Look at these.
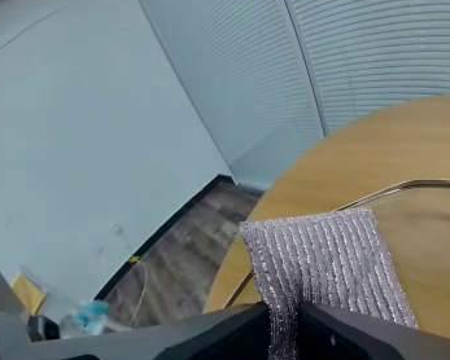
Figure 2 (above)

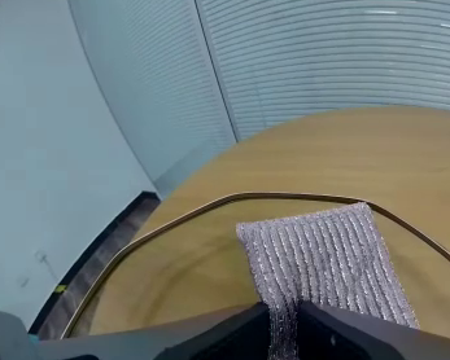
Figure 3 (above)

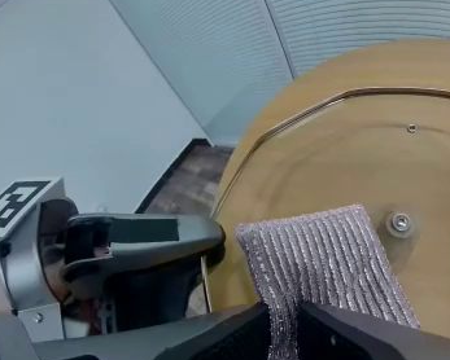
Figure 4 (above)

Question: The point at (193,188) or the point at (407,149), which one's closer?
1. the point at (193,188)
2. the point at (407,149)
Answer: 2.

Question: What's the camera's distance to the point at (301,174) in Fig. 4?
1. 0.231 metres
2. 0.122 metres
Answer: 1.

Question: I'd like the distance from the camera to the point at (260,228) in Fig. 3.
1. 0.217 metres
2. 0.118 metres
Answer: 2.

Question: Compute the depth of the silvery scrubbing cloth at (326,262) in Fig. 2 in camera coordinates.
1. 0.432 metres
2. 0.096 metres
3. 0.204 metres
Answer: 2.

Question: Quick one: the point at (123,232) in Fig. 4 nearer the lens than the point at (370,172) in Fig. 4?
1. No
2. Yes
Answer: 2.

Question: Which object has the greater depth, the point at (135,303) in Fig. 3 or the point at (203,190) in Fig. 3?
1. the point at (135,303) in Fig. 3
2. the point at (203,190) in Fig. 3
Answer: 2.

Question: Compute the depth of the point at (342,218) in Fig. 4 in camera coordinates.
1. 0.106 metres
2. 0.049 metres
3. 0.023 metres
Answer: 1.

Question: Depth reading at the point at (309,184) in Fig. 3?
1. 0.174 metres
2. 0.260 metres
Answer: 2.

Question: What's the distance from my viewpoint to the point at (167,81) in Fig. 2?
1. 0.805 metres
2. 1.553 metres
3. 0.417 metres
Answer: 2.

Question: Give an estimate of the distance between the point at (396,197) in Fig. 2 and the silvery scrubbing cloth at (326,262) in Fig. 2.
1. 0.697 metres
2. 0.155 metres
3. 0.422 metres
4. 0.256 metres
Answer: 2.

